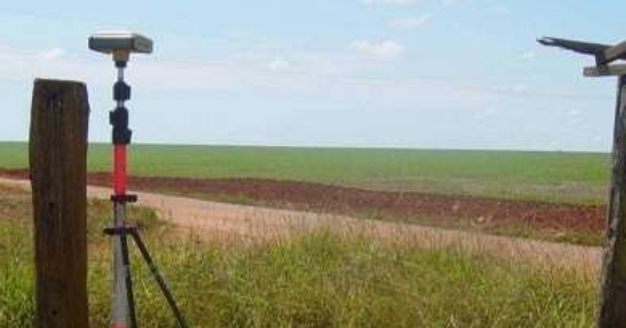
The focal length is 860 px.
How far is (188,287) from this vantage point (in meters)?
7.12

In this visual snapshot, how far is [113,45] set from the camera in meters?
3.61

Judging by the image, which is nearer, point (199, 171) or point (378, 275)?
point (378, 275)

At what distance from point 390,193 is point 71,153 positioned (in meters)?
30.6

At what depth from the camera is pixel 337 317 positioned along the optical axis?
6.65 metres

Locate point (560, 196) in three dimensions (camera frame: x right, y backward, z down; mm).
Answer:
(10189, -35396, 1356)

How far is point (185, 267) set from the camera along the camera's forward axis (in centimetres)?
755

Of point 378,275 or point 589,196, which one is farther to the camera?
point 589,196

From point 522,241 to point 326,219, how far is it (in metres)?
4.64

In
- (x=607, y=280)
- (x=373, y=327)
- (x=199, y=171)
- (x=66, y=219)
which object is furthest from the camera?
(x=199, y=171)

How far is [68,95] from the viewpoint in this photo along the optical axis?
11.5ft

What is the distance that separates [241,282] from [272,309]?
1.76 feet

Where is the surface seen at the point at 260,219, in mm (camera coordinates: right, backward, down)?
(-1183, -19463, 1256)

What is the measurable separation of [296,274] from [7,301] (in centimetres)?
270

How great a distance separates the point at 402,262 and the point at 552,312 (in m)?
1.86

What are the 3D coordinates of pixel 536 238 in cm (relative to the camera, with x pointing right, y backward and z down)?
(432, -1658, 144)

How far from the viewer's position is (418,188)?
1610 inches

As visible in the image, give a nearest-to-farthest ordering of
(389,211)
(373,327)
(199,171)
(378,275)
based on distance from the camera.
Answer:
(373,327) → (378,275) → (389,211) → (199,171)

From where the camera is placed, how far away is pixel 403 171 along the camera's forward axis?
66630 millimetres

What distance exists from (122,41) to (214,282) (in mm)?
3941

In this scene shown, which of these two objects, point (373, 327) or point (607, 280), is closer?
point (607, 280)

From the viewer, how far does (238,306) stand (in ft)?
22.2

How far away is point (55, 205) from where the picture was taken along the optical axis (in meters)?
3.52
